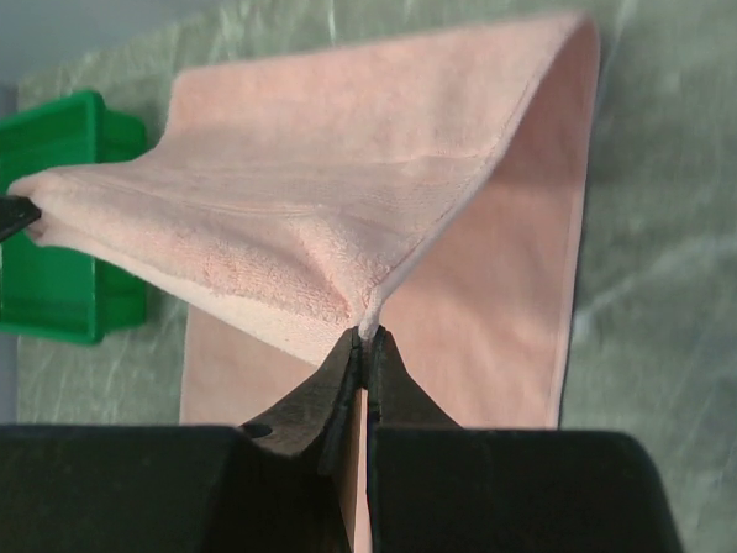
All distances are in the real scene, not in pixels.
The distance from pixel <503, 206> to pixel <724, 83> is 13.2cm.
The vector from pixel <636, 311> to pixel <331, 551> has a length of 25.4cm.
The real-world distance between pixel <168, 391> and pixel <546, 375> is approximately 38.2cm.
